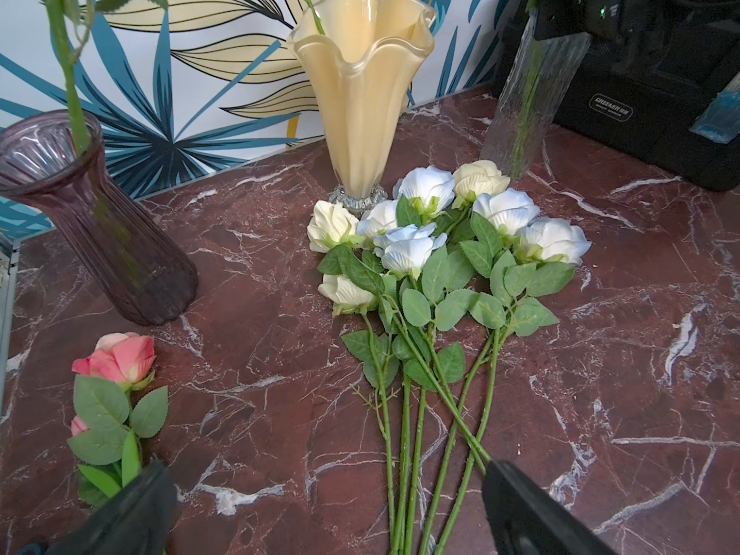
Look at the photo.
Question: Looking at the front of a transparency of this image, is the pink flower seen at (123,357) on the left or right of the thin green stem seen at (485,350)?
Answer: left

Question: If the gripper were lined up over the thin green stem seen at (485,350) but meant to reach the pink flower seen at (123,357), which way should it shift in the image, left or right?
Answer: left

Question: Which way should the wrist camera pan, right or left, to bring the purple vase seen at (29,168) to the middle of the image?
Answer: left

